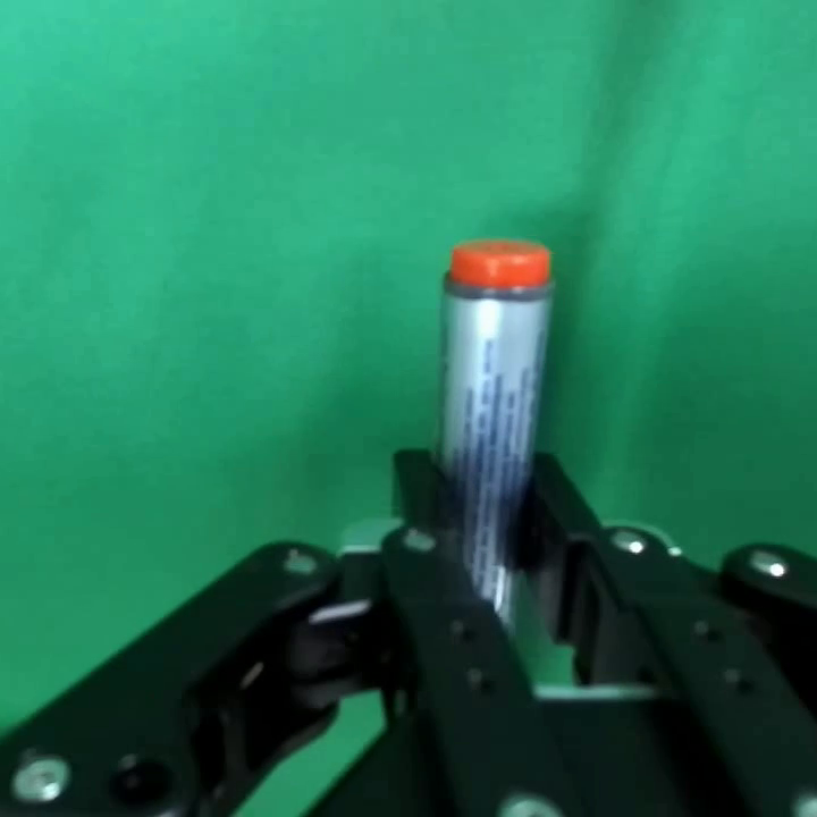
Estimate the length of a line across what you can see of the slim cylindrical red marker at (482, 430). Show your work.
True size ≈ 1.7 cm
Edges: (440, 428), (534, 433)
Size in the image = √((534 − 440)² + (433 − 428)²) = 94 px
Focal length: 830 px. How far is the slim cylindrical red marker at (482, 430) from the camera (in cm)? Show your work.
Depth = focal length × true size / size in the image = 830 × 1.7 / 94 = 15.0 cm
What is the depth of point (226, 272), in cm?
18.6
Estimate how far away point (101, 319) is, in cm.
18.9
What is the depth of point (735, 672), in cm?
9.1
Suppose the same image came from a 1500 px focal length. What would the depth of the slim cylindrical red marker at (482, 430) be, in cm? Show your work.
Depth = focal length × true size / size in the image = 1500 × 1.7 / 94 = 27.1 cm
